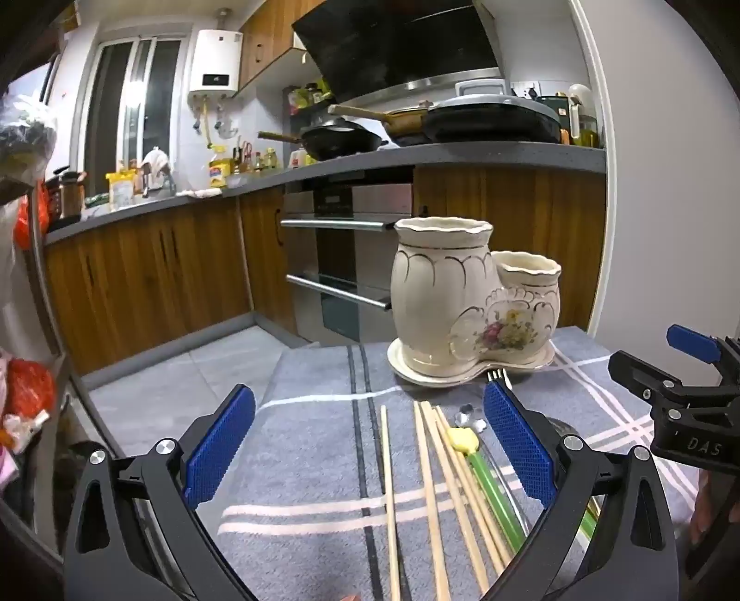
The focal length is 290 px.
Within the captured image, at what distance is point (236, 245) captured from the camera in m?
1.35

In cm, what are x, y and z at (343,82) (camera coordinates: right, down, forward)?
(-13.7, -114.0, 112.9)

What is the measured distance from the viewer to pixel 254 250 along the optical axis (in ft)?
4.24

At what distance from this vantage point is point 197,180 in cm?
146.8

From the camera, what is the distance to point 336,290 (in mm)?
872

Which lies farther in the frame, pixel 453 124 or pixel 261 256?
pixel 261 256

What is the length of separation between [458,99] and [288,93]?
163.7 cm

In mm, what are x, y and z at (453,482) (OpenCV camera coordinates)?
(57, 120, 161)

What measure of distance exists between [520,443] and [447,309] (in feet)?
0.48

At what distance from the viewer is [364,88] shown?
111.2 cm

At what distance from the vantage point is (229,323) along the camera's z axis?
4.683 feet

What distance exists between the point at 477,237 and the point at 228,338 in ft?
4.95

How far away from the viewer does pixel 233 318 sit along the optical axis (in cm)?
144.1

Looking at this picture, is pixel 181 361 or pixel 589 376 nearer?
pixel 589 376

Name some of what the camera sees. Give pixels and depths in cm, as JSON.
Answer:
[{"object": "cream ceramic utensil holder", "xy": [467, 295], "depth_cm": 21.0}]

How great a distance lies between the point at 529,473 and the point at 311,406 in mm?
210

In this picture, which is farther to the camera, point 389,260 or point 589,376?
point 389,260

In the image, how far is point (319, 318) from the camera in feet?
3.47
